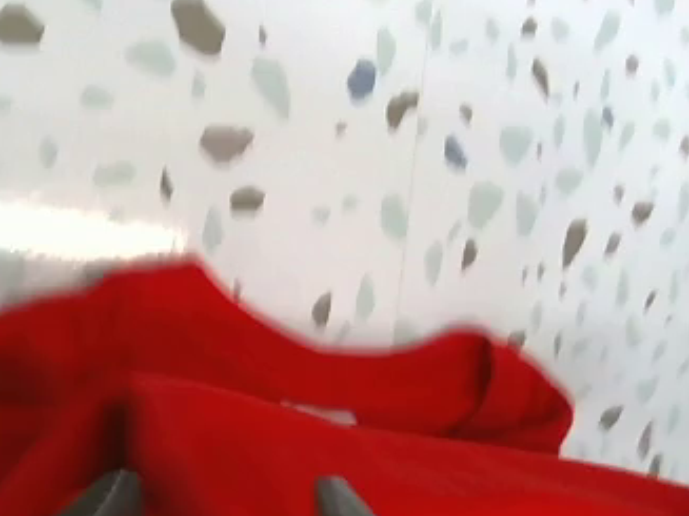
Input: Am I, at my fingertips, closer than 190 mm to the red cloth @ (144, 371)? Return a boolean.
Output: true
